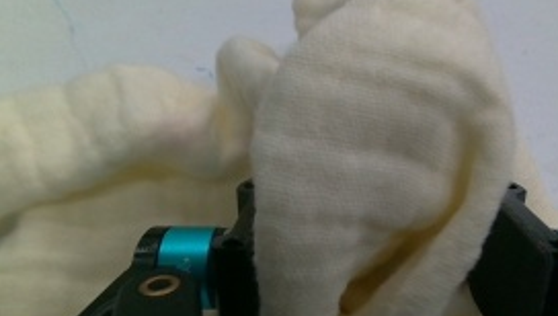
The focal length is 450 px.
Prompt: What depth would a depth sensor at the camera report for pixel (481, 230) in inches? A rough figure will do.
Response: 3 inches.

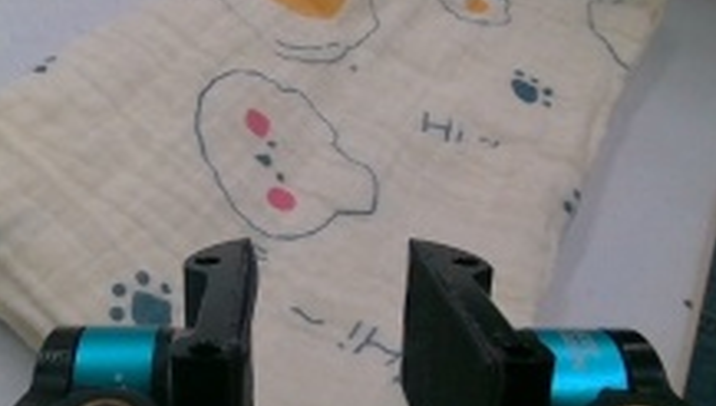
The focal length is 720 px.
Prompt: What depth would a depth sensor at the camera report for pixel (367, 364) in inches? A rough figure will do.
Response: 7 inches.

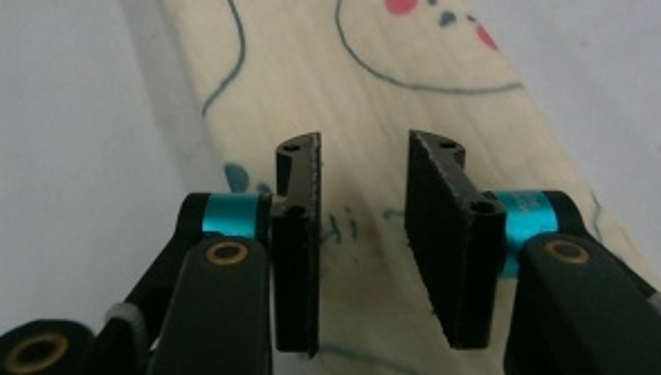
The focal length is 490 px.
Prompt: What depth would a depth sensor at the camera report for pixel (464, 131) in inches? A rough figure will do.
Response: 4 inches.

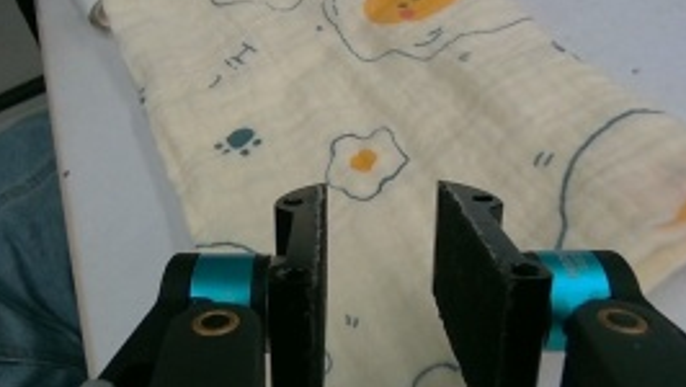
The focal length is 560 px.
Prompt: What depth would a depth sensor at the camera report for pixel (140, 279) in inches? A rough figure will do.
Response: 7 inches.

